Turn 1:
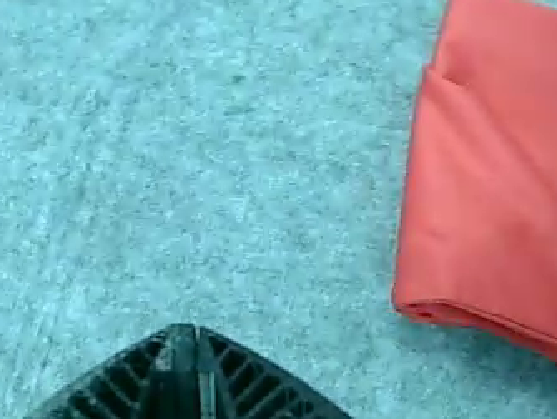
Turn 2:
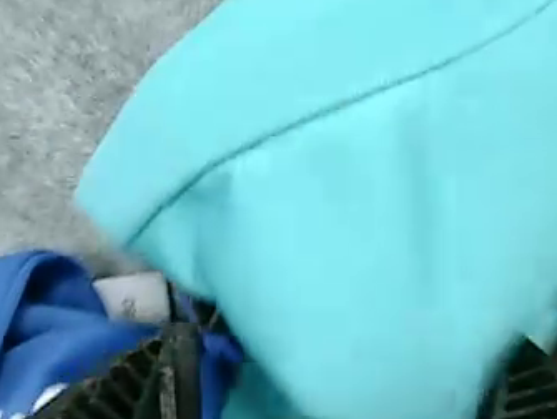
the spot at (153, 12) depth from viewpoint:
164 mm
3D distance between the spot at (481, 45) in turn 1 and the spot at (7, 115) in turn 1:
197 mm
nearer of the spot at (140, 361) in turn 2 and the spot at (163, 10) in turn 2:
the spot at (140, 361) in turn 2
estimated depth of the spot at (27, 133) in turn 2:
163 mm
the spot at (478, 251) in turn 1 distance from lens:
289 mm
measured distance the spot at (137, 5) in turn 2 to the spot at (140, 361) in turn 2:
81 mm
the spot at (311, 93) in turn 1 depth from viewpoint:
316 mm
